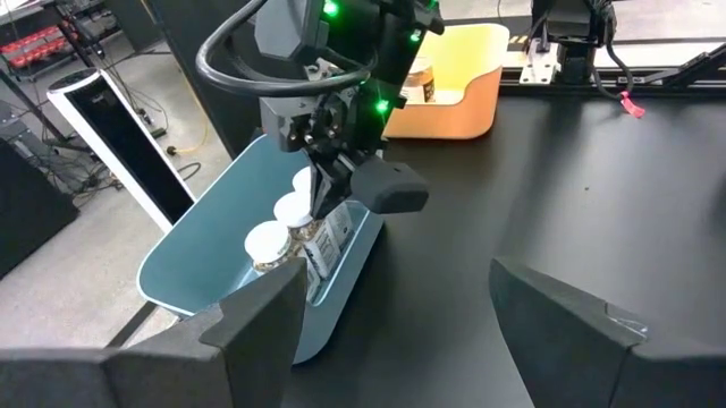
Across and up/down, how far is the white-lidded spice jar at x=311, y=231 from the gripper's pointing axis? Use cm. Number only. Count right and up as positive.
(-7.1, -10.6)
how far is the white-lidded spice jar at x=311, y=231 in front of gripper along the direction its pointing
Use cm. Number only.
27.1
